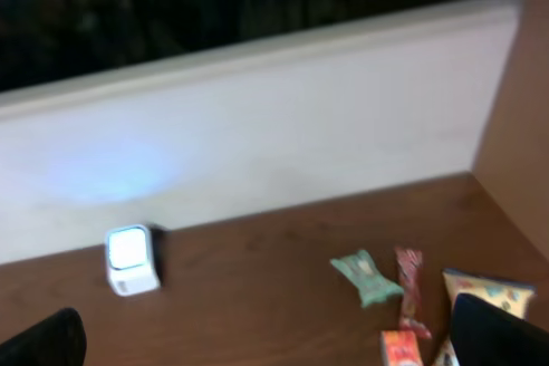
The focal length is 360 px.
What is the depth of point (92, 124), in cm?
63.5
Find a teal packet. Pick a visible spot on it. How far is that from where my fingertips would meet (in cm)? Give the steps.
Where the fingertips would meet: at (257, 332), depth ≈ 9.5 cm
Teal packet: at (356, 266), depth ≈ 68.8 cm
Forward = object depth − fingertip depth = 68.8 − 9.5 = 59.3 cm
Right of the fingertips ≈ 18.8 cm
Down from the fingertips ≈ 9.2 cm
Straight-line distance = √(forward² + right² + down²) = √(59.3² + 18.8² + 9.2²) = 62.9 cm
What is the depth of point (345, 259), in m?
0.71
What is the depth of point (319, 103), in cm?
67.5
